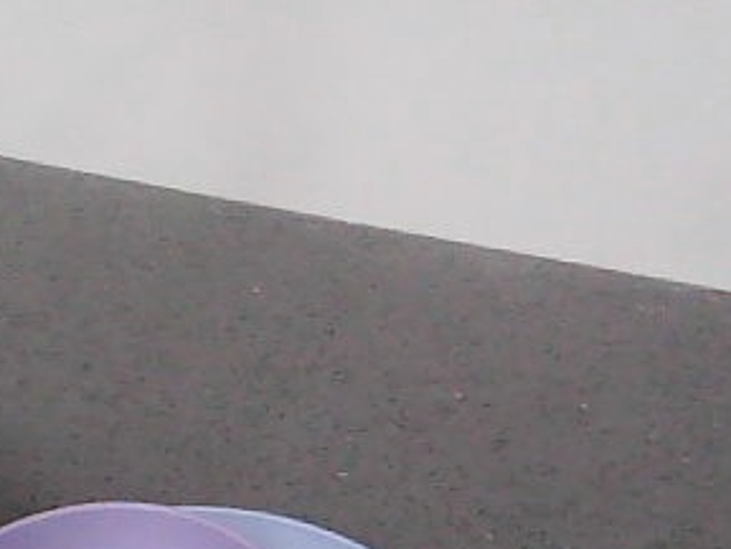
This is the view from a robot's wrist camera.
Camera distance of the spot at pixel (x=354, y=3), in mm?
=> About 665 mm from the camera.
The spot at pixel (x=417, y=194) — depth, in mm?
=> I'd estimate 712 mm.
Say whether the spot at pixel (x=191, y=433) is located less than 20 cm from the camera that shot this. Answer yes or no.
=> No.
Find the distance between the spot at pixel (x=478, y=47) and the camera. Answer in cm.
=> Its depth is about 66 cm.
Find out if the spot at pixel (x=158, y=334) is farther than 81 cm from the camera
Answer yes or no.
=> No.
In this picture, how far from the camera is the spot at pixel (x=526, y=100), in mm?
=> Estimated at 668 mm.
